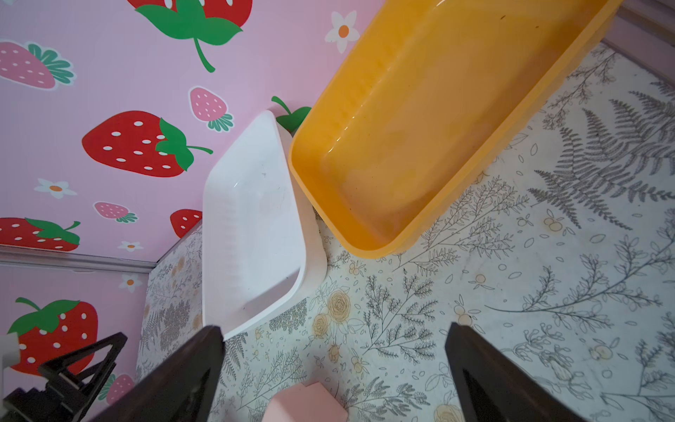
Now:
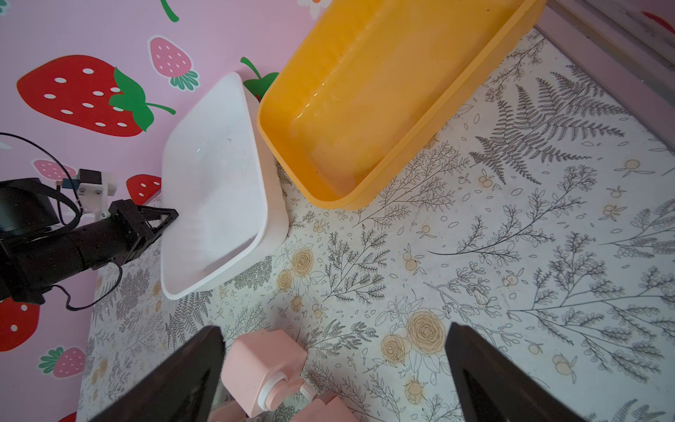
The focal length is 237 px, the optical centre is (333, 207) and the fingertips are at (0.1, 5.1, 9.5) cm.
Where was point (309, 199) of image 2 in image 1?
[345, 246]
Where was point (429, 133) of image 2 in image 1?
[479, 168]
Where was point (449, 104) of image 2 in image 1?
[505, 136]
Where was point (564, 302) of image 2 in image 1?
out of view
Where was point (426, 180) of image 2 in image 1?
[476, 221]
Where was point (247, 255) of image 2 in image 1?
[288, 300]
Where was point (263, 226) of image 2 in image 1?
[302, 268]
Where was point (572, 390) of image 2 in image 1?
out of view
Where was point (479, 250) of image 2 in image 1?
[552, 310]
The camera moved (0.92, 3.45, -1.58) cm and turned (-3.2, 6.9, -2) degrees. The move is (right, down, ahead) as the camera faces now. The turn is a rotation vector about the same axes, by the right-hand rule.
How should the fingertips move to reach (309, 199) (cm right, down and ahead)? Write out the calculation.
Same point in image 1: (345, 246)
Lens distortion: small, but non-square pixels can throw off triangulation
Depth ≈ 27.9 cm
Right of the camera = (x − centre x) × depth / focal length = (309 − 333) × 27.9 / 237 = -2.8 cm
Down from the camera = (y − centre y) × depth / focal length = (199 − 207) × 27.9 / 237 = -0.9 cm
From the fingertips = (right, down, depth) − fingertips = (-2.8, -0.9, 27.9) − (0.1, 5.1, 9.5) = (-2.9, -6.0, 18.4) cm
Between the fingers? no
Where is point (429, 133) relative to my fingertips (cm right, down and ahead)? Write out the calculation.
Same point in image 1: (479, 168)
Lens distortion: small, but non-square pixels can throw off triangulation
Depth ≈ 26.7 cm
Right of the camera ≈ 10.9 cm
Down from the camera ≈ -7.7 cm
From the fingertips = (right, down, depth) − fingertips = (10.9, -7.7, 26.7) − (0.1, 5.1, 9.5) = (10.8, -12.8, 17.2) cm
Between the fingers? no
